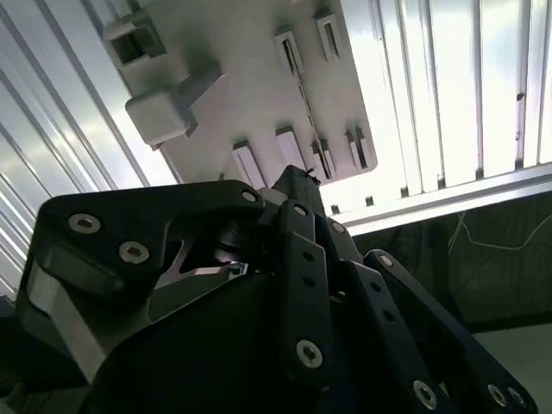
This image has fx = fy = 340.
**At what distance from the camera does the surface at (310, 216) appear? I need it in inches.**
4.8

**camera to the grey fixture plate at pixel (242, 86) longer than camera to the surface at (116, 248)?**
Yep

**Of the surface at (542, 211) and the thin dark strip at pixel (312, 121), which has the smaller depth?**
thin dark strip at pixel (312, 121)

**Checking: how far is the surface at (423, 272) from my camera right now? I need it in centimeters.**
146.5

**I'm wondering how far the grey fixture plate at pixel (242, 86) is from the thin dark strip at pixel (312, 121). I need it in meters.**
0.074

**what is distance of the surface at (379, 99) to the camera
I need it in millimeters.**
328

